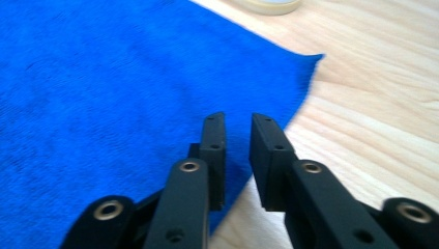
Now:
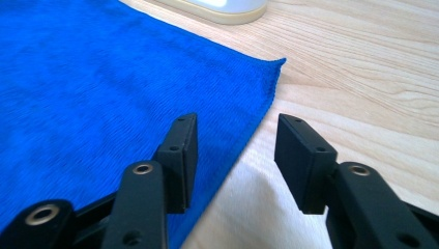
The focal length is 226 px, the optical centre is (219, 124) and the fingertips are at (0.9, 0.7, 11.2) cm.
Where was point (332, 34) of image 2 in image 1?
[366, 36]
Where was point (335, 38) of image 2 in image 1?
[369, 40]
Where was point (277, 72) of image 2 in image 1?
[313, 67]
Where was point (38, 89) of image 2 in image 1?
[73, 59]
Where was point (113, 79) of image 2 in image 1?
[148, 56]
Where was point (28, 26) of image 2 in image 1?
out of view
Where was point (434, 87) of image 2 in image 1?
out of view
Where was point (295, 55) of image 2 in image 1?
[329, 53]
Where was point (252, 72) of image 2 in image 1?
[287, 65]
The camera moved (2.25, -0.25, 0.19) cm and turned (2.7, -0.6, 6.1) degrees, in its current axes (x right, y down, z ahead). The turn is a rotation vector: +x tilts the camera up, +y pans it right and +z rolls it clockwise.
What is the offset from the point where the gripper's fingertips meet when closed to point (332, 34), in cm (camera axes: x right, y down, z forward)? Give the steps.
In image 1: (366, 36)
Lens distortion: small
Corrected for the turn = (366, 36) rotated by (-2.7, 0.6, -6.1) degrees = (357, 33)
Parallax in x = 357 - 332 = 25 px
Pixels from centre = 357 - 219 = 138 px
Depth = (focal length * move right - pixels from centre * move ahead) / parallax = (226 * 2.25 - 138 * 0.19) / 25 = (508.5 - 26.22) / 25 = 482.28 / 25 = 19.3 cm
Right of the camera: about 9.8 cm
Down from the camera: about -7.7 cm
From the fingertips = (right, down, depth) - fingertips = (9.8, -7.7, 19.3) - (0.9, 0.7, 11.2) = (8.9, -8.4, 8.1) cm
Would the fingertips close on that exact spot? no
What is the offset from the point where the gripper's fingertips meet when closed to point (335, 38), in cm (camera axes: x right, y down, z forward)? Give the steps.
In image 1: (369, 40)
Lens distortion: small
Corrected for the turn = (369, 40) rotated by (-2.7, 0.6, -6.1) degrees = (361, 36)
Parallax in x = 361 - 335 = 26 px
Pixels from centre = 361 - 219 = 142 px
Depth = (focal length * move right - pixels from centre * move ahead) / parallax = (226 * 2.25 - 142 * 0.19) / 26 = (508.5 - 26.98) / 26 = 481.52 / 26 = 18.5 cm
Right of the camera: about 9.7 cm
Down from the camera: about -7.1 cm
From the fingertips = (right, down, depth) - fingertips = (9.7, -7.1, 18.5) - (0.9, 0.7, 11.2) = (8.8, -7.8, 7.3) cm
Would the fingertips close on that exact spot? no
